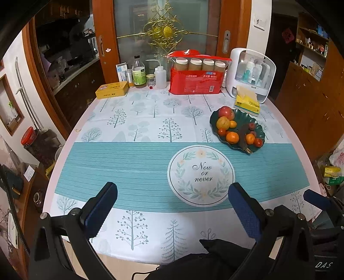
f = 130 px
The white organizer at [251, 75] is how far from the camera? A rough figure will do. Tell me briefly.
Depth: 22 inches.

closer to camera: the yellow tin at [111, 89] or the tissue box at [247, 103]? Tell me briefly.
The tissue box.

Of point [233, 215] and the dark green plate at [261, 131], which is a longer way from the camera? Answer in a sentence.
I think the dark green plate at [261, 131].

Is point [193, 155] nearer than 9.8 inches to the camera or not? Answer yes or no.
no

